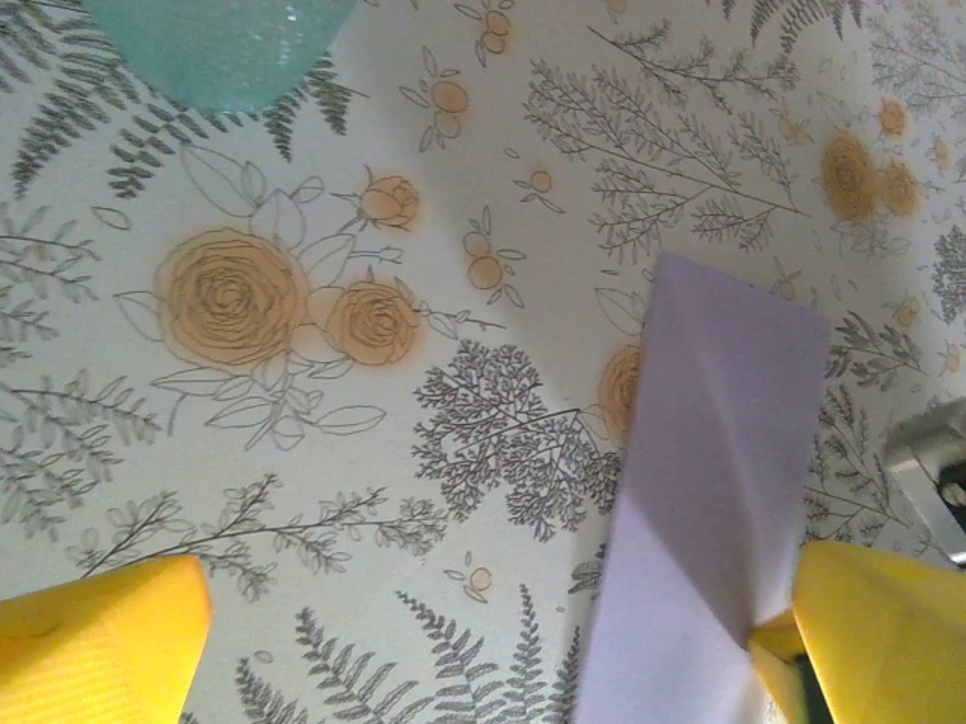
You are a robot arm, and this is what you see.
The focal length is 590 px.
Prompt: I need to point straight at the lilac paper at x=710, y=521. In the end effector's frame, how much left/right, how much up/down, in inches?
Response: Right: 3.5 in, down: 3.5 in

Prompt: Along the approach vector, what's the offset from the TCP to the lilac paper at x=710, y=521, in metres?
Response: Approx. 0.117 m

